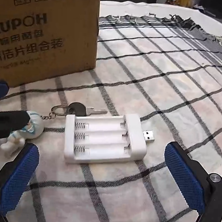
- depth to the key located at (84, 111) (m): 0.179
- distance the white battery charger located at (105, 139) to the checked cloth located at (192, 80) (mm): 182
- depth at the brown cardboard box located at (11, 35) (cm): 15.2
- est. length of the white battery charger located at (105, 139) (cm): 7.5
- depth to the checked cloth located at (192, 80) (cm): 23.9
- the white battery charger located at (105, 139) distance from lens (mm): 154
